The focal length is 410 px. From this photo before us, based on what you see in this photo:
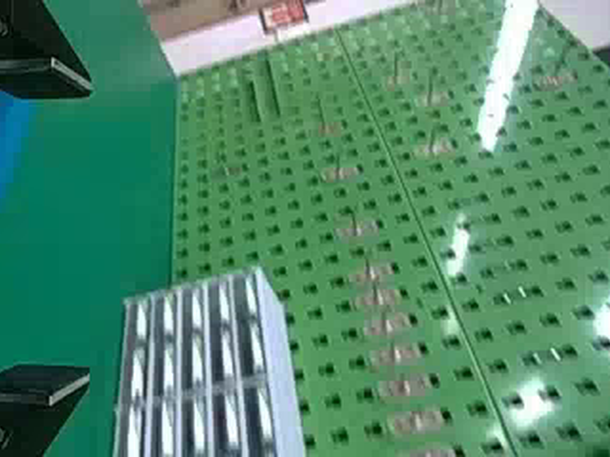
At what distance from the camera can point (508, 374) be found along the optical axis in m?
0.607

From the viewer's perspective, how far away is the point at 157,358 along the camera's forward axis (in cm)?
55.8

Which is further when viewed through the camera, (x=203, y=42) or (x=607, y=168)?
(x=203, y=42)

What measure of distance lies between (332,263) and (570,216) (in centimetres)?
41.8

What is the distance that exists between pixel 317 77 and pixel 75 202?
2.417ft

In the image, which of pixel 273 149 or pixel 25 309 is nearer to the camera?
pixel 25 309

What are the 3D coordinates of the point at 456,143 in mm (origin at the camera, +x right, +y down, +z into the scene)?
(313, -176, 872)

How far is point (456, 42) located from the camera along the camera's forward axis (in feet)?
3.460

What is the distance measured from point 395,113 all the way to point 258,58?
19.15 inches

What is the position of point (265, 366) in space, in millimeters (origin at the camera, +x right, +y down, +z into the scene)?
(-50, 176, 521)

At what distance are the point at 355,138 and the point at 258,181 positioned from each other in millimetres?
240

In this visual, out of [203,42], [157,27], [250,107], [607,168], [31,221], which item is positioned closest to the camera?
[31,221]

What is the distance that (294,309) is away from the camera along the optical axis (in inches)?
28.67

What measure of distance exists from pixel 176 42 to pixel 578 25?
1339mm

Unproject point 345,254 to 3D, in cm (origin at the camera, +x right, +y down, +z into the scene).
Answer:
(7.5, 4.8, 77.2)

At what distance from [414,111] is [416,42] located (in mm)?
264

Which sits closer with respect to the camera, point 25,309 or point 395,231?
point 25,309

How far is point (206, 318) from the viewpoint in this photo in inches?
22.32

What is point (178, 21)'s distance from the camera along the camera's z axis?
67.77 inches

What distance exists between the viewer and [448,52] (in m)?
1.043

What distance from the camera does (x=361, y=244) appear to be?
777 millimetres

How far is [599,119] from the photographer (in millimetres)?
834

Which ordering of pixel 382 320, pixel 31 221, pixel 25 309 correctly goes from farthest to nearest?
1. pixel 382 320
2. pixel 31 221
3. pixel 25 309
